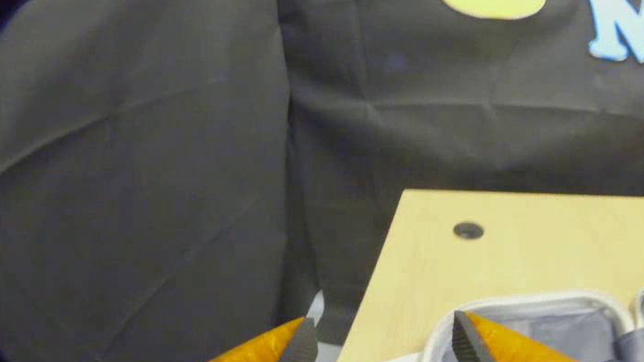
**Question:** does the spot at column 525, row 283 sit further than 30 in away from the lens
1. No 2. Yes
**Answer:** 1.

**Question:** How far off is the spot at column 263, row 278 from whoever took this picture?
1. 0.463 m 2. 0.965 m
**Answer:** 2.

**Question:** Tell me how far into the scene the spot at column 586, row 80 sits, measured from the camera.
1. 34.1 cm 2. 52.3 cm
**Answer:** 2.

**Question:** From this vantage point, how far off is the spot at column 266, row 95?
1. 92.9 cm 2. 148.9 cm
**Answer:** 1.

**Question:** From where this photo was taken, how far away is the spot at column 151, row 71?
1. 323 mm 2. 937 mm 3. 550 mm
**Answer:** 3.

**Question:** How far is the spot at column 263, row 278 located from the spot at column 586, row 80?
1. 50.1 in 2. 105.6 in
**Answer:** 1.

